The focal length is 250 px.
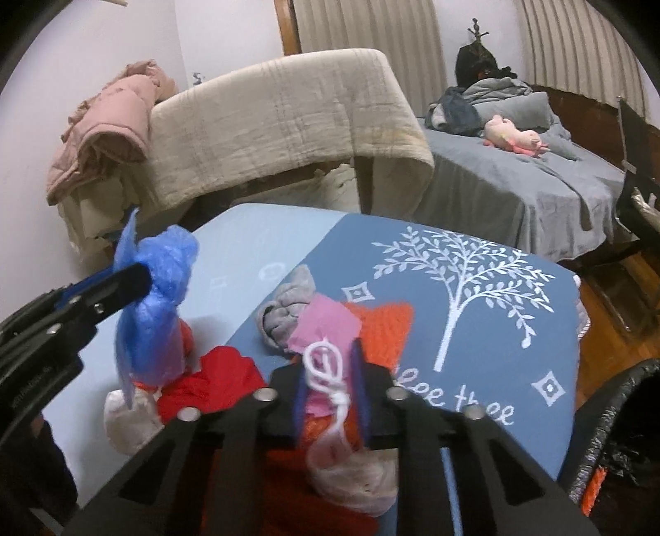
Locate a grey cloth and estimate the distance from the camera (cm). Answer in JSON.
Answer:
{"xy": [284, 309], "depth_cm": 17.5}

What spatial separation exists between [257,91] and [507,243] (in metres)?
0.72

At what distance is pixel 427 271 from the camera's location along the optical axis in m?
0.24

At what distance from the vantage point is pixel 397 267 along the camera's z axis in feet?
0.83

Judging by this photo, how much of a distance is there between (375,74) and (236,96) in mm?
302

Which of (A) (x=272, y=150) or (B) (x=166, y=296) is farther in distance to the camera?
(A) (x=272, y=150)

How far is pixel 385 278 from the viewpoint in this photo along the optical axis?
244 mm

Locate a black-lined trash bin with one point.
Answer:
(618, 424)

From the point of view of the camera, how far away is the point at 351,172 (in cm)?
201.6

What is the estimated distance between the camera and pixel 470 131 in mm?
1089

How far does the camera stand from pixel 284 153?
1.658 feet

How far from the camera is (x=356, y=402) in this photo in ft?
0.27

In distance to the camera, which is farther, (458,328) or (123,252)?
(458,328)

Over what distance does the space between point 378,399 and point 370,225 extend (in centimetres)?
26.6

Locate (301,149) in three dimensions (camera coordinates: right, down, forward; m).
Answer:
(-0.064, -0.292, 0.506)

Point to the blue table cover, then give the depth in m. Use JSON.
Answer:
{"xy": [474, 288], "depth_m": 0.213}

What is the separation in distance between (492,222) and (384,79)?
500mm

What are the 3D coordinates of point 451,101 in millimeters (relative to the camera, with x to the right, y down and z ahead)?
(743, -1104, 1130)

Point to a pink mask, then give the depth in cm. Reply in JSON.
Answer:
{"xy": [324, 330], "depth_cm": 13.1}

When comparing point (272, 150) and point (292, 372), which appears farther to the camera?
point (272, 150)

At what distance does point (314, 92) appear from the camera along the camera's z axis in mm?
429
